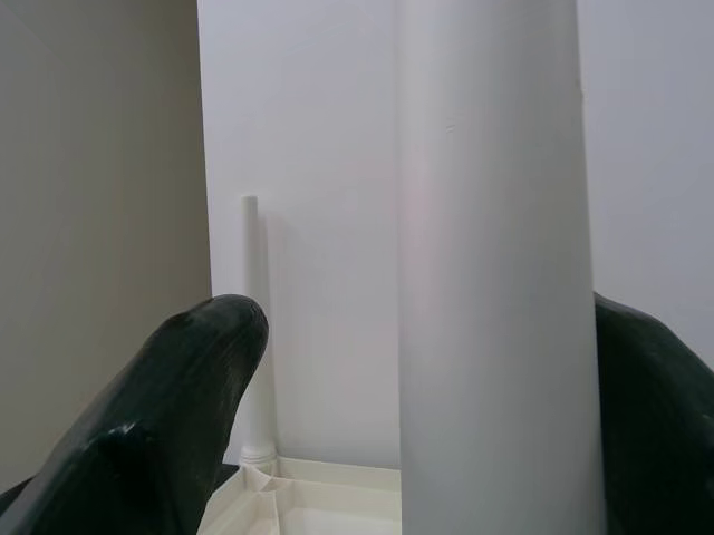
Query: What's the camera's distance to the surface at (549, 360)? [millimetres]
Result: 66 mm
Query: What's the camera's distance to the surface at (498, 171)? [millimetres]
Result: 66 mm
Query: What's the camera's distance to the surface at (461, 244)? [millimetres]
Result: 68 mm
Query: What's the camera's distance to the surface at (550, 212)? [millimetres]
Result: 66 mm
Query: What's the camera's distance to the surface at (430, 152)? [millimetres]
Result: 70 mm
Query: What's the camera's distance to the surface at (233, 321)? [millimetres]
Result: 81 mm
